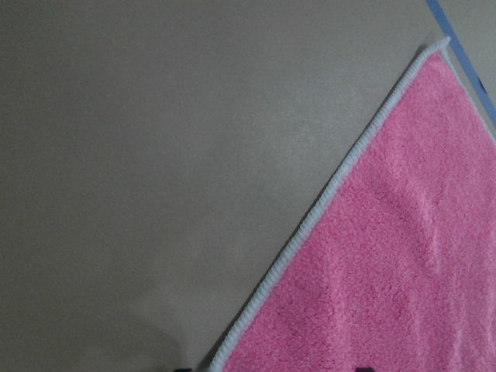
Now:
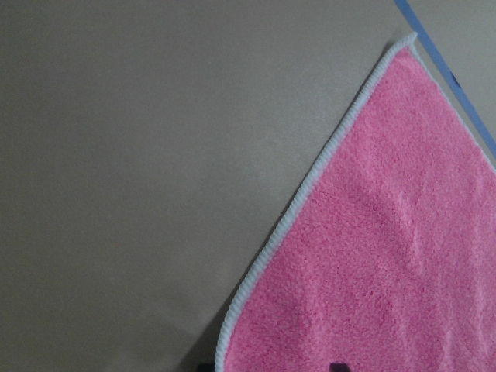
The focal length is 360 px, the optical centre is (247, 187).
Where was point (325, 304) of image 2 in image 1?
[347, 295]
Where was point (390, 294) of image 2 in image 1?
[408, 289]
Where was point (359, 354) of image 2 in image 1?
[375, 345]
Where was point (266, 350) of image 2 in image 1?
[292, 334]
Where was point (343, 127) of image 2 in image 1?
[374, 126]
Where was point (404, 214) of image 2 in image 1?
[426, 213]
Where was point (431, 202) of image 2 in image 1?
[451, 204]
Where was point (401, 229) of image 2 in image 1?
[422, 227]
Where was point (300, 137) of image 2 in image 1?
[333, 133]
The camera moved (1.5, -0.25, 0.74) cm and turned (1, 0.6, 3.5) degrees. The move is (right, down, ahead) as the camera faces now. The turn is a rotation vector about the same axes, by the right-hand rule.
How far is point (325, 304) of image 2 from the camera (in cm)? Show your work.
Same point in image 1: (347, 295)
Lens distortion: small
Corrected for the turn = (347, 295) rotated by (-1, -0.6, -3.5) degrees = (350, 295)
Shift in x = 350 - 325 = 25 px
Pixels from centre = 350 - 247 = 103 px
Depth = (focal length * move right - pixels from centre * move ahead) / shift = (360 * 1.5 - 103 * 0.74) / 25 = (540 - 76.22) / 25 = 463.78 / 25 = 18.6 cm
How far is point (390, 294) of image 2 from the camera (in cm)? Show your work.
Same point in image 1: (408, 289)
Lens distortion: small
Corrected for the turn = (408, 289) rotated by (-1, -0.6, -3.5) degrees = (410, 285)
Shift in x = 410 - 390 = 20 px
Pixels from centre = 410 - 247 = 163 px
Depth = (focal length * move right - pixels from centre * move ahead) / shift = (360 * 1.5 - 163 * 0.74) / 20 = (540 - 120.62) / 20 = 419.38 / 20 = 21.0 cm
